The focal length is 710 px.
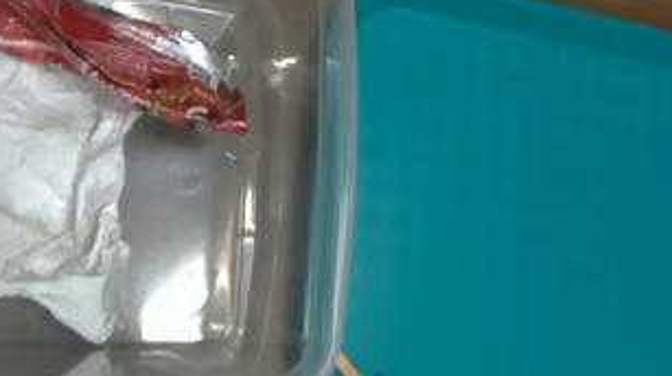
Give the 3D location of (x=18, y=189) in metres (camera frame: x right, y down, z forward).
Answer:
(-0.125, 0.000, 0.272)

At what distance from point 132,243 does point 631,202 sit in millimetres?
289

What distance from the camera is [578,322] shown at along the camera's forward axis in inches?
15.96

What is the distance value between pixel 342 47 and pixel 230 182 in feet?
0.36

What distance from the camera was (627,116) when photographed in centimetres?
44.0

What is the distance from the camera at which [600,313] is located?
412mm

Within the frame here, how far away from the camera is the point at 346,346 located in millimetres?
350

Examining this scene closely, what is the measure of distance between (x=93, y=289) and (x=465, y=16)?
0.25 meters

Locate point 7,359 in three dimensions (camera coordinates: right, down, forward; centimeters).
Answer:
(-13.7, 7.1, 28.0)

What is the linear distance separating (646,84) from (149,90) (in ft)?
1.00

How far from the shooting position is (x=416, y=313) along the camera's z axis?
1.207 feet

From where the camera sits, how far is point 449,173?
0.39m

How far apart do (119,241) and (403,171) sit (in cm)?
15.6

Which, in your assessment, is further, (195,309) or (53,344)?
(195,309)

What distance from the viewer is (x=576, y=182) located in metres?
0.42

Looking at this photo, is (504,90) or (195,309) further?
(504,90)

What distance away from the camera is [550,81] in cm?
42.2

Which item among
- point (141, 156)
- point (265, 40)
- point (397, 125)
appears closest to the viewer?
point (141, 156)

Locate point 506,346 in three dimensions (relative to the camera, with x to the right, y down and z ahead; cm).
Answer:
(9.1, 8.6, 38.5)

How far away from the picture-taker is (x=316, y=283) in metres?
0.25

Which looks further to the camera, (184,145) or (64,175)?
(184,145)

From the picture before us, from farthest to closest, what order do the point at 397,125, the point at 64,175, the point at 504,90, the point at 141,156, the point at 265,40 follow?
the point at 504,90
the point at 397,125
the point at 265,40
the point at 141,156
the point at 64,175
